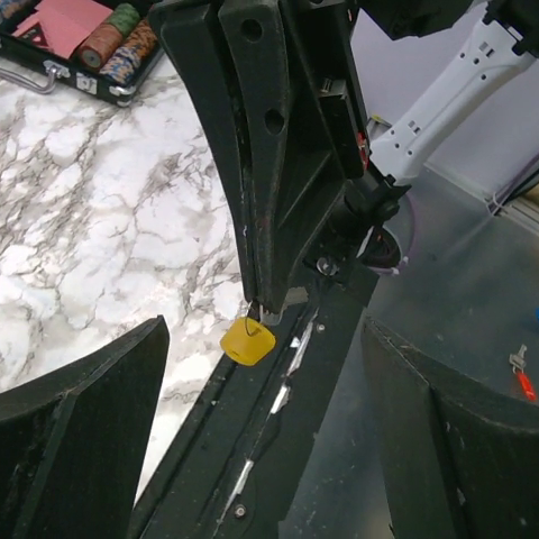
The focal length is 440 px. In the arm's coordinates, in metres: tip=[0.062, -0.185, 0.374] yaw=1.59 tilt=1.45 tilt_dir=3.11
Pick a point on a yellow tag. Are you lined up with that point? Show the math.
Yellow tag: pixel (248, 341)
Spot straight below the gripper: (157, 476)
Error right in the image: about 0.008 m
Error up in the image: about 0.018 m
Image right, in the arm's axes = (cos(yaw), sin(yaw)) = (cos(1.59), sin(1.59)) = (-0.019, 1.000)
Image up, in the arm's axes = (-sin(yaw), cos(yaw)) = (-1.000, -0.019)
Move = error right * image right + error up * image up = 0.008 * (-0.019, 1.000) + 0.018 * (-1.000, -0.019) = (-0.018, 0.008) m
Target = tip + move = (0.062, -0.185) + (-0.018, 0.008) = (0.044, -0.177) m
Distance to move = sqrt((-0.018)^2 + 0.008^2) = 0.01970 m
Lined up (within 0.02 m)? 0.01970 < 0.02, so yes
